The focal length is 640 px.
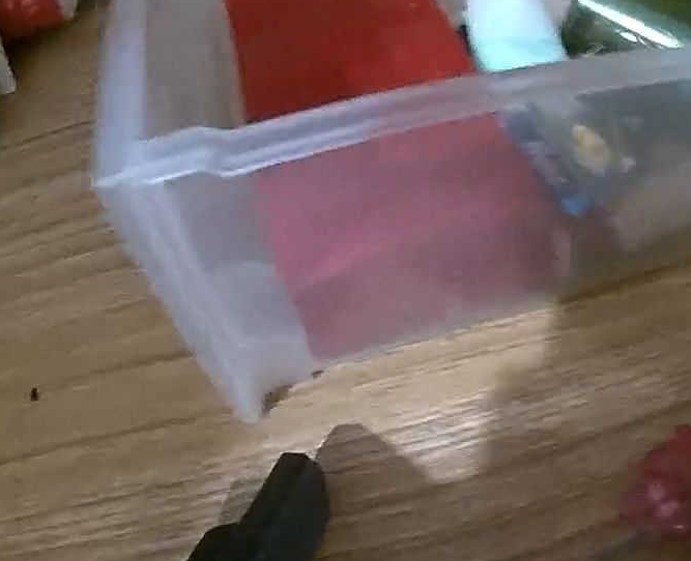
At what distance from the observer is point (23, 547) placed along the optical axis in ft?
0.411

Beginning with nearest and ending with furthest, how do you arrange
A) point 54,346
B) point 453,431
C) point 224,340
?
point 224,340
point 453,431
point 54,346

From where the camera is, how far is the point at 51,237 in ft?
0.566

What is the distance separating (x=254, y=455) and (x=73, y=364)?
0.054m

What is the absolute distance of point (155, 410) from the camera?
5.55 inches

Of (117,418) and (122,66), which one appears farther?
(117,418)

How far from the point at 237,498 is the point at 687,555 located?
0.095 metres

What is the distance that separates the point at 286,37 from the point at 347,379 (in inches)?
3.41

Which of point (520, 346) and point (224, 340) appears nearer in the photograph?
point (224, 340)

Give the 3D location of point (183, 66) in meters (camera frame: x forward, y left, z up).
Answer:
(0.124, 0.035, 0.043)

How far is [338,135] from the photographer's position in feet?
0.252

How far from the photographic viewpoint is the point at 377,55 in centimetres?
14.7

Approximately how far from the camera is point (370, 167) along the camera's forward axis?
0.083 m

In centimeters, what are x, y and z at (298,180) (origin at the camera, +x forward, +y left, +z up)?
(8.1, 0.6, 1.3)

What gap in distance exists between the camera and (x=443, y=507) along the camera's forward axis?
123 millimetres

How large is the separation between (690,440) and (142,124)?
12.5cm

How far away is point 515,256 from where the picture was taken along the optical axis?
11.9 centimetres

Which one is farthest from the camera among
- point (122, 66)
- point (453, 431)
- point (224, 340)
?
point (453, 431)

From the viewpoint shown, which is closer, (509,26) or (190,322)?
(190,322)

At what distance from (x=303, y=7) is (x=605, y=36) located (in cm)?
8.1

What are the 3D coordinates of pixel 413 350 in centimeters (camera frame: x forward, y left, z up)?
(14.4, -1.5, -1.6)

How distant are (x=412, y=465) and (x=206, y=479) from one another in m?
0.045

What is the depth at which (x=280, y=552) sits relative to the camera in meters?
0.094
